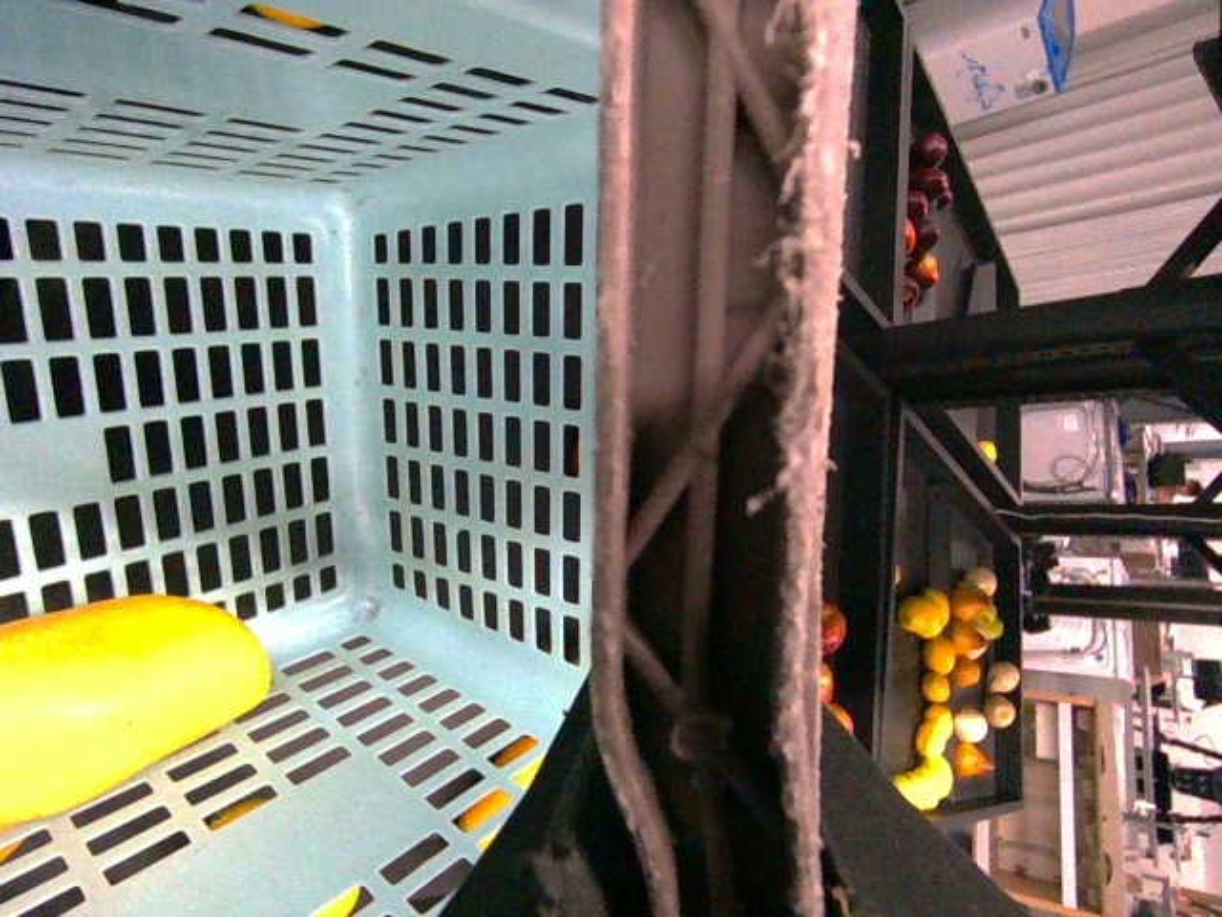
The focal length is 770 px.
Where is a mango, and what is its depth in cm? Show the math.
Pixel: (115, 705)
Edge pixels: (99, 602), (141, 768)
Span in pixels = √((141 − 99)² + (768 − 602)²) = 171 px
Real span ≈ 6.0 cm
Distance = focal length × real span / span in pixels = 770 × 6.0 / 171 = 27.0 cm
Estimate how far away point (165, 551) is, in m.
0.305
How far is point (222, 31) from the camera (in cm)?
16.6
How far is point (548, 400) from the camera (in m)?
0.287
